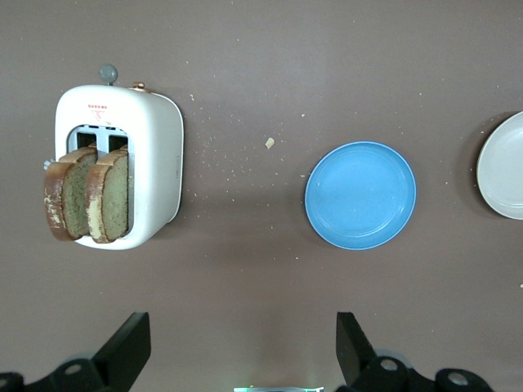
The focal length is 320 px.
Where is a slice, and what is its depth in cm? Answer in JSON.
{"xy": [106, 192], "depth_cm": 36.1}
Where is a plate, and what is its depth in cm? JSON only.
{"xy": [360, 191], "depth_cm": 58.0}
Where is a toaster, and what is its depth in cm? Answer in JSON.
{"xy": [111, 116], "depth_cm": 39.8}
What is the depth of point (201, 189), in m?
0.585
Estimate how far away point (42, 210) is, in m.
0.595
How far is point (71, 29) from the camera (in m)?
0.523
